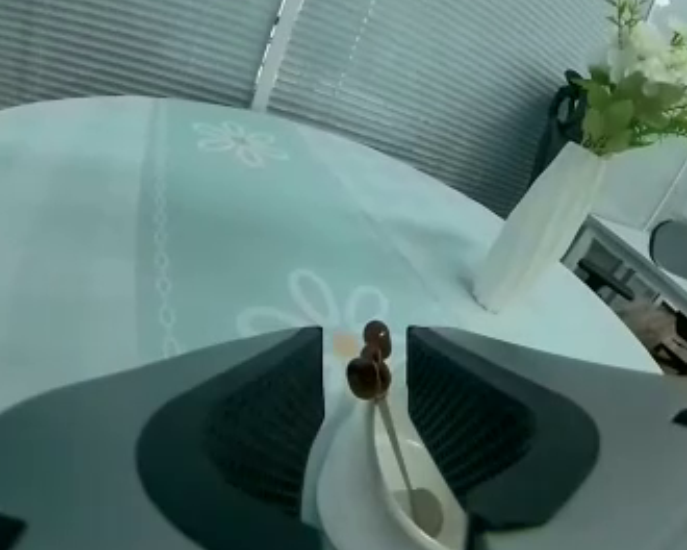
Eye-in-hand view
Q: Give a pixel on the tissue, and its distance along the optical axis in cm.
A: There isn't a tissue in this view.
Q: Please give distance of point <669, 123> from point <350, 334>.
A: Close to 34.5 centimetres.
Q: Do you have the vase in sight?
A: Yes.
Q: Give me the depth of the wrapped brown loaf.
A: I can't answer that: there isn't a wrapped brown loaf in the photo.
